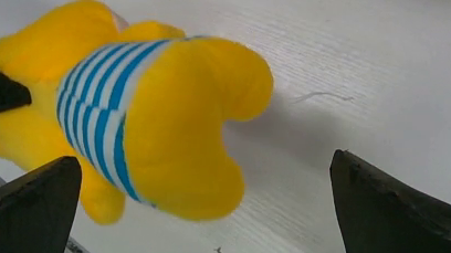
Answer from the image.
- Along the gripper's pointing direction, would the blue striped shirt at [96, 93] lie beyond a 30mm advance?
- Yes.
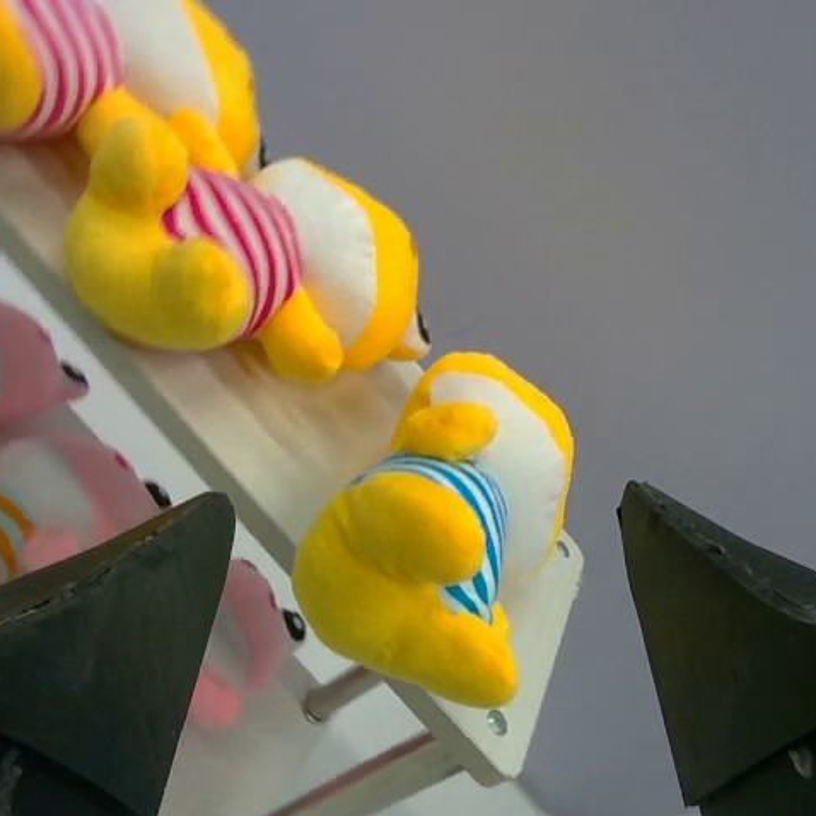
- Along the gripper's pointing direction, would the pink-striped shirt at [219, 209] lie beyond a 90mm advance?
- Yes.
